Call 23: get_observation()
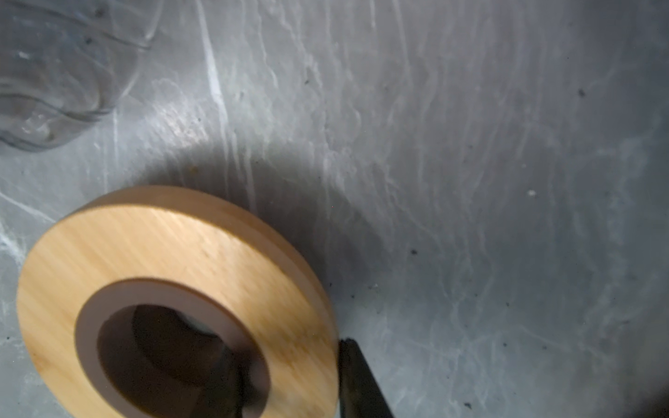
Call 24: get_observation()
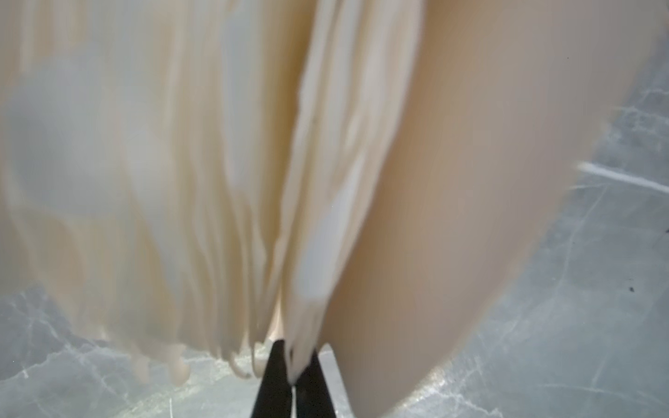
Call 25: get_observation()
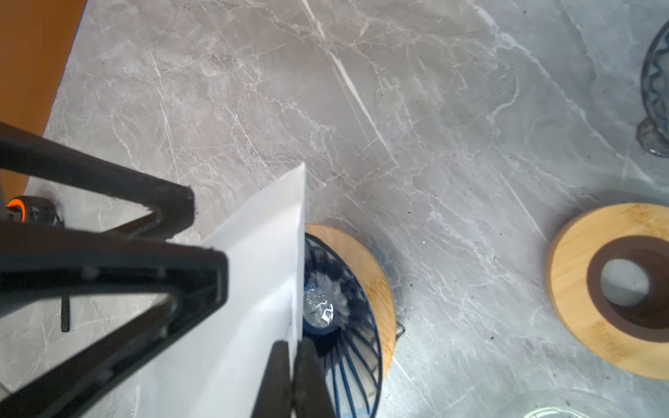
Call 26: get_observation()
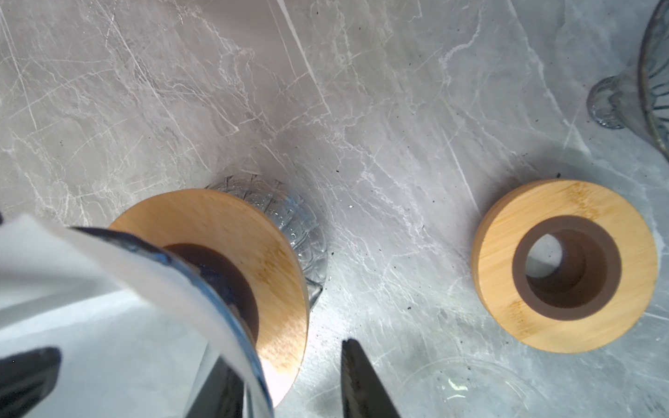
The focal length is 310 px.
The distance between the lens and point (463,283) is 24.0 cm.
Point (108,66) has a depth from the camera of 21.6 cm.
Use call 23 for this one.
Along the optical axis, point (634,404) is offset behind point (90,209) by 5.2 cm.
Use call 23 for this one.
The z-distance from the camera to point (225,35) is 7.7 cm.
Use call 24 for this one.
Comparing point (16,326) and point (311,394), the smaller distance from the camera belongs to point (311,394).
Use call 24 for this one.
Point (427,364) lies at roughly 15.9 cm from the camera.
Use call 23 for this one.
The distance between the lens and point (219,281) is 7.8 cm.
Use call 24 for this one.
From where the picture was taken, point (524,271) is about 16.0 cm away.
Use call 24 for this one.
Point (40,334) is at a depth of 13.8 cm.
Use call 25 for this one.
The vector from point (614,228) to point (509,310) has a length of 8.6 cm.
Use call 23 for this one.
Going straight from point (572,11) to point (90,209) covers 12.3 cm.
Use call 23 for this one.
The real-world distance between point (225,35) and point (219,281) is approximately 6.0 cm.
